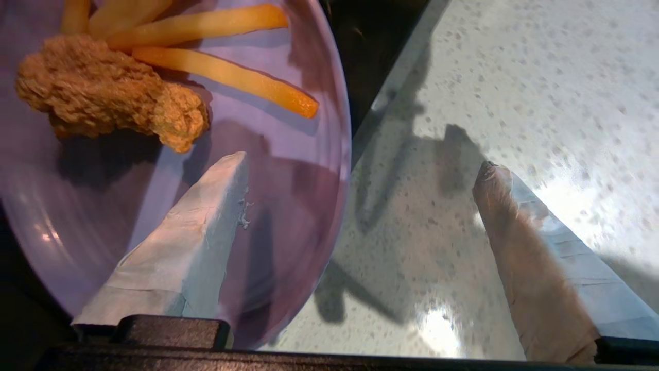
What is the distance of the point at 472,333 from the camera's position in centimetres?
18.7

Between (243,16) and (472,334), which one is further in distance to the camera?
(472,334)

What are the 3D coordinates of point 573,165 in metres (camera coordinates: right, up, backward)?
(0.118, 0.010, -0.159)

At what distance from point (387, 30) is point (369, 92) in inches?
1.05

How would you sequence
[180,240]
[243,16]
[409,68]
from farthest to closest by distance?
[409,68]
[243,16]
[180,240]

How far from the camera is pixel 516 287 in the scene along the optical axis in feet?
0.315

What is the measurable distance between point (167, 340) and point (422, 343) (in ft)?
0.574

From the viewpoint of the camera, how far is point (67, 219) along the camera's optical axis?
0.177 m

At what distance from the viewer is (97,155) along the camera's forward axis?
0.593ft

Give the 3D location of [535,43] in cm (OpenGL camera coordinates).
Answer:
(9.8, 6.8, -15.7)

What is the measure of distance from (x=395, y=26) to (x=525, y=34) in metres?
0.069

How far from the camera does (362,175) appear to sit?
0.196 m

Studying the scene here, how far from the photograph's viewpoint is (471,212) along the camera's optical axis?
17.8 centimetres

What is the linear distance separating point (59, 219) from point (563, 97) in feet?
0.862

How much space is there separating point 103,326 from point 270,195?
95 millimetres

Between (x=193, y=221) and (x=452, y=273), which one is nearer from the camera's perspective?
(x=193, y=221)

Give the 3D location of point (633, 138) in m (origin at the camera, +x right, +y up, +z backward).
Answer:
(0.138, 0.021, -0.150)

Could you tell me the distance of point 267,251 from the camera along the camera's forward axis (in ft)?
0.507

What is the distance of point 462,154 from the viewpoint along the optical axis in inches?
6.92

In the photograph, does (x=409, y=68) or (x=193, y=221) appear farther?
(x=409, y=68)

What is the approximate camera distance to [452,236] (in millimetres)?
184

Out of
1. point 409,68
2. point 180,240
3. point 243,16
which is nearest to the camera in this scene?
point 180,240

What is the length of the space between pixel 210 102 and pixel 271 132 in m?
0.034
